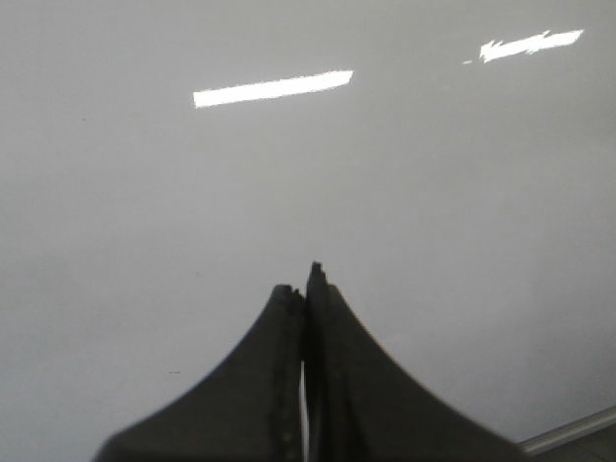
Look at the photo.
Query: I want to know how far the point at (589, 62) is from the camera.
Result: Maybe 40.2 cm.
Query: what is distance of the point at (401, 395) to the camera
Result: About 7.3 cm from the camera.
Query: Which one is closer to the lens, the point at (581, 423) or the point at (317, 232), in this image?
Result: the point at (317, 232)
